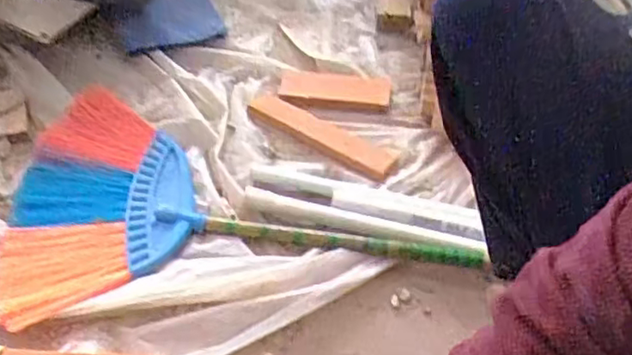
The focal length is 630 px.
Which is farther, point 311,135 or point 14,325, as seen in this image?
point 311,135

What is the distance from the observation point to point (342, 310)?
661 millimetres

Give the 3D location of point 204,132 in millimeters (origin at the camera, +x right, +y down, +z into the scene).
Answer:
(-141, -57, 802)

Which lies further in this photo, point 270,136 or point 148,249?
point 270,136

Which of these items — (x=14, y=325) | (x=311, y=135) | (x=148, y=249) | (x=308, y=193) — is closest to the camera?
(x=14, y=325)

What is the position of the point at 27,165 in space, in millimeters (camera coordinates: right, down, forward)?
(-342, -14, 750)

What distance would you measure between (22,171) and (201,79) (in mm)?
255

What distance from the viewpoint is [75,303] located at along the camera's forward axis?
0.629 metres

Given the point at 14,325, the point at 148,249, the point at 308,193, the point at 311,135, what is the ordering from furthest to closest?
1. the point at 311,135
2. the point at 308,193
3. the point at 148,249
4. the point at 14,325

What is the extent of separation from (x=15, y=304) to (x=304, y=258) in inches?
11.49

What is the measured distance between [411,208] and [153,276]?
299 mm

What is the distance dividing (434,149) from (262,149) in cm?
22.6

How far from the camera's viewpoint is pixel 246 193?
0.748 meters

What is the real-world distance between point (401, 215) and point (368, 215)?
0.123 feet

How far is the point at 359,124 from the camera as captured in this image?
85.1 centimetres

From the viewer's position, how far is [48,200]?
0.715 metres

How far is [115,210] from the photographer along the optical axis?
2.371 ft

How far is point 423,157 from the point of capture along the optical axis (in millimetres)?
822

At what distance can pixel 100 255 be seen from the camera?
67.7 centimetres

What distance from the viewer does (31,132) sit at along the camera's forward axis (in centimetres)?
78.9

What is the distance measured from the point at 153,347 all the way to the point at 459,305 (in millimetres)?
319

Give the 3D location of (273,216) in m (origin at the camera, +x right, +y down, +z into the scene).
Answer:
(-0.049, 0.045, 0.726)

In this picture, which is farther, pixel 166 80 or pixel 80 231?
pixel 166 80
